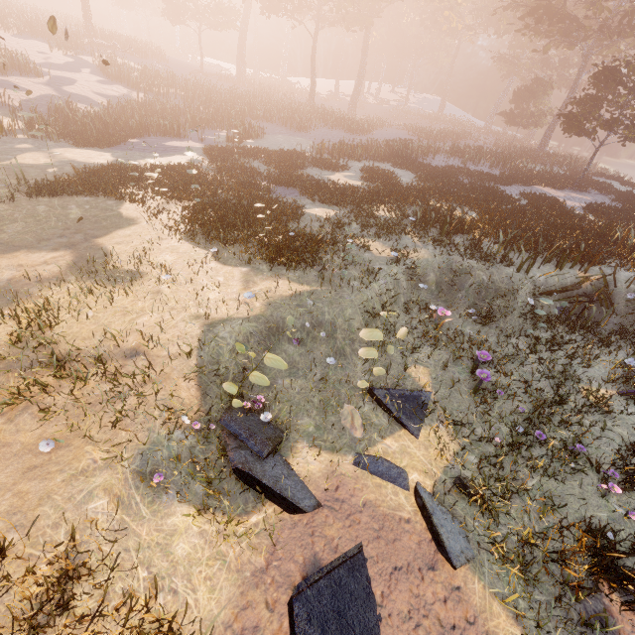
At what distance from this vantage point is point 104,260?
9.10 m

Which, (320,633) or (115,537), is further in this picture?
(115,537)

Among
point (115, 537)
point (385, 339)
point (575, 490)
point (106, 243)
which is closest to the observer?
point (115, 537)

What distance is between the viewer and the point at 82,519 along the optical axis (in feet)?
14.5

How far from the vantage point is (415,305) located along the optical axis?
34.5ft

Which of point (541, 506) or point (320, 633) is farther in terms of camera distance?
point (541, 506)

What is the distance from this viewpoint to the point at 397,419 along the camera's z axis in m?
6.59

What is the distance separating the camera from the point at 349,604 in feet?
13.7

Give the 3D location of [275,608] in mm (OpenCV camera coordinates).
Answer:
(-544, 3758, 4098)

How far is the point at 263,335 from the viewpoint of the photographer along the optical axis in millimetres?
7410

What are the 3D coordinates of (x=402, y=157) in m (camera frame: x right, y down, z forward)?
(7.19, -13.59, 26.92)

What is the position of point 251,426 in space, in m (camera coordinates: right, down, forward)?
(-1.18, 1.94, 5.68)

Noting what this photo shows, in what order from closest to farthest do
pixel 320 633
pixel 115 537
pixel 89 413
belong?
pixel 320 633 → pixel 115 537 → pixel 89 413

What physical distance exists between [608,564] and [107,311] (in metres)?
10.4

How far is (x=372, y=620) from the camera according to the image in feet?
13.5

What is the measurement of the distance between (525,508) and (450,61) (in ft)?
276

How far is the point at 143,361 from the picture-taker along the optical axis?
6.16 metres

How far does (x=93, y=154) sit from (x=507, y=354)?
21334 mm

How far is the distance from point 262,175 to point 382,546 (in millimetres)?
17439

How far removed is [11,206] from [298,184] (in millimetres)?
11314

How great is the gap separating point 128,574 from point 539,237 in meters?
16.6

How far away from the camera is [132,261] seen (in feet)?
29.8
